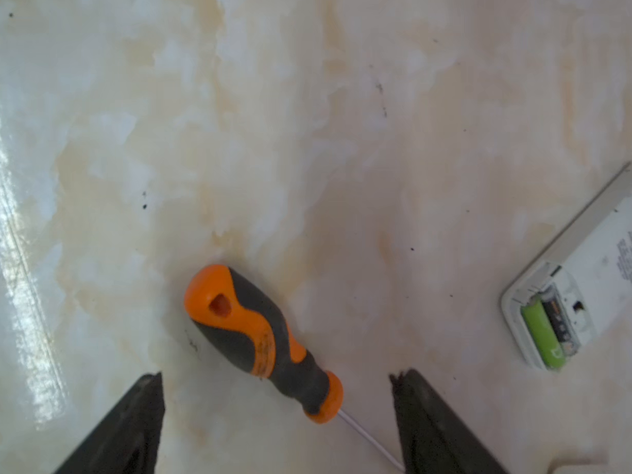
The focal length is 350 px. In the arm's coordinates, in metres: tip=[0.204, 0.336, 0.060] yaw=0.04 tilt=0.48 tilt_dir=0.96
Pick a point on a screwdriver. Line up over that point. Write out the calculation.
Screwdriver: pixel (255, 339)
Spot straight below the gripper: (248, 342)
Offset right in the image ≈ 0.002 m
Offset up in the image ≈ 0.001 m
Image right, in the arm's axes = (cos(yaw), sin(yaw)) = (cos(0.04), sin(0.04)) = (0.999, 0.040)
Image up, in the arm's axes = (-sin(yaw), cos(yaw)) = (-0.040, 0.999)
Move = offset right × image right + offset up × image up = 0.002 × (0.999, 0.040) + 0.001 × (-0.040, 0.999) = (0.002, 0.001) m
New position = tip + move = (0.204, 0.336) + (0.002, 0.001) = (0.206, 0.337) m
Length of the move = √(0.002² + 0.001²) = 0.002 m
Lined up before moving (within 0.02 m)? 0.002 < 0.02, so yes
